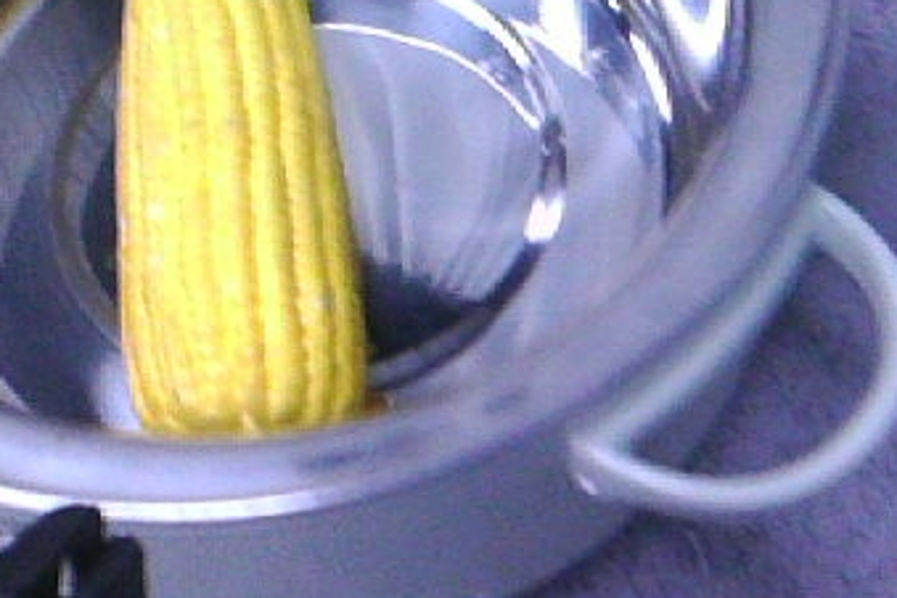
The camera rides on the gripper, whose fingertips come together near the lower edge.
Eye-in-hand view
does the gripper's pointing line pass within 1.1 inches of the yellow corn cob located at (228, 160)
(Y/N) N
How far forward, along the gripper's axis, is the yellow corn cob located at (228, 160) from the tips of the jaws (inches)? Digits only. 6.9
